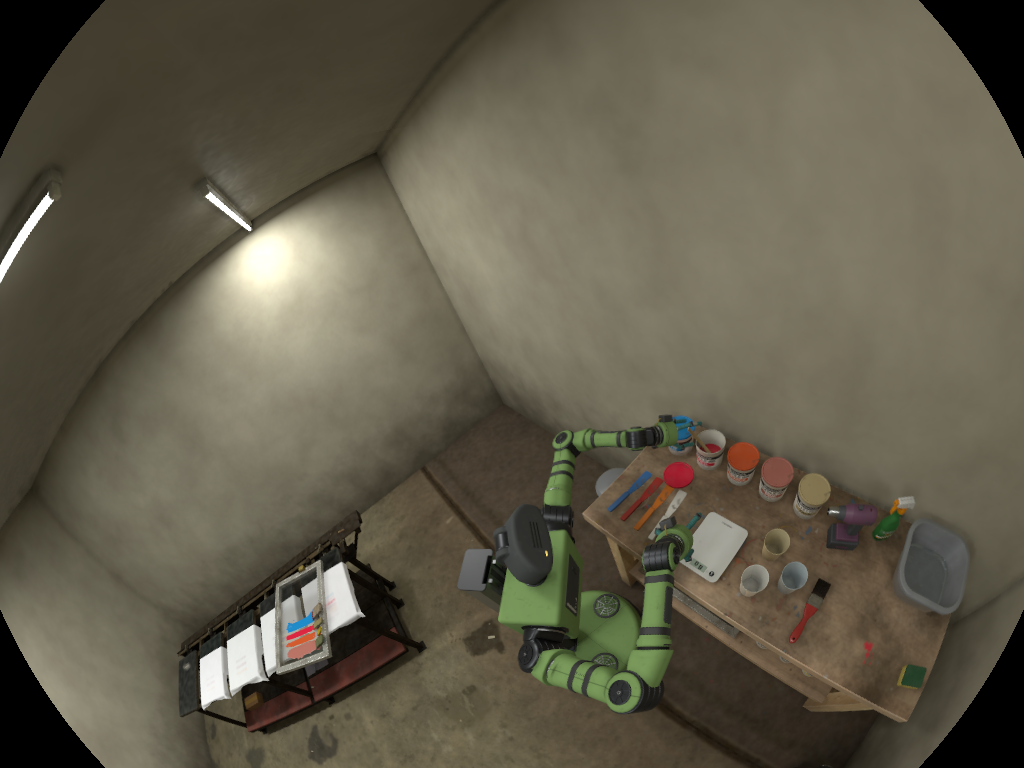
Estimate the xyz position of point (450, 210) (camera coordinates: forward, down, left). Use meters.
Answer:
(1.861, -1.065, 0.378)

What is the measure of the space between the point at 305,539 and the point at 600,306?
3.320 metres

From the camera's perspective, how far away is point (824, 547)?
2.176ft

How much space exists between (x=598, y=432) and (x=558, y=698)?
1.511 meters

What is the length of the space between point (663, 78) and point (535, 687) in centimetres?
257.0

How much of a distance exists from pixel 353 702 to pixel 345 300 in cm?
302.5

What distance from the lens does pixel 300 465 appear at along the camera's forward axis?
249.5cm

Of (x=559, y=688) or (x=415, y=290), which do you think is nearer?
(x=559, y=688)

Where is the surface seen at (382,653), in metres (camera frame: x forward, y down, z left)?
(1.537, 1.699, 0.816)

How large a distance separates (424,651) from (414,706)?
0.410 m

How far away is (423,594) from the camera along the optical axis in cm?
204.7

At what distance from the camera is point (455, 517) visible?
2549mm

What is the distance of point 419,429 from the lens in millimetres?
3072

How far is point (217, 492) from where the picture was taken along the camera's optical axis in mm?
2064

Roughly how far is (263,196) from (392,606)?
2833mm

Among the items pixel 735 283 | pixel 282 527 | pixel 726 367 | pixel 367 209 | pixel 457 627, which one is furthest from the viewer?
pixel 282 527

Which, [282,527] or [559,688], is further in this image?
[282,527]

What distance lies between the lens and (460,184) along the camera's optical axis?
5.227 ft

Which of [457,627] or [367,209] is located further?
[367,209]

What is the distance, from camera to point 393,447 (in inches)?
116.94

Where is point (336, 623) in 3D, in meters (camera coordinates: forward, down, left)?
(1.215, 1.187, 0.870)

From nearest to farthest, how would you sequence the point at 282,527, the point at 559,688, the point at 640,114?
the point at 640,114 < the point at 559,688 < the point at 282,527

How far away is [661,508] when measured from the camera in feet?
3.589
